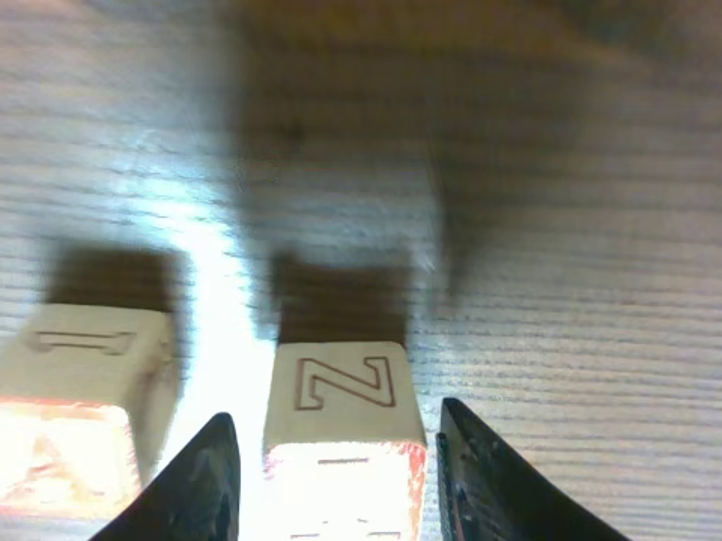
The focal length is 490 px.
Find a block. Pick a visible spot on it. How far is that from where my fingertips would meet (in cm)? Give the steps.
Where the fingertips would meet: at (323, 447), depth ≈ 9.5 cm
Block: at (345, 438), depth ≈ 8.6 cm
Ahead = object depth − fingertip depth = 8.6 − 9.5 = -0.9 cm
Right of the fingertips ≈ 0.4 cm
Down from the fingertips ≈ -0.5 cm
Straight-line distance = √(ahead² + right² + down²) = √((-0.9)² + 0.4² + (-0.5)²) = 1.1 cm
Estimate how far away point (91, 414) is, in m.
0.08
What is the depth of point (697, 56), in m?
0.08
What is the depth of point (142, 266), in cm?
10.1
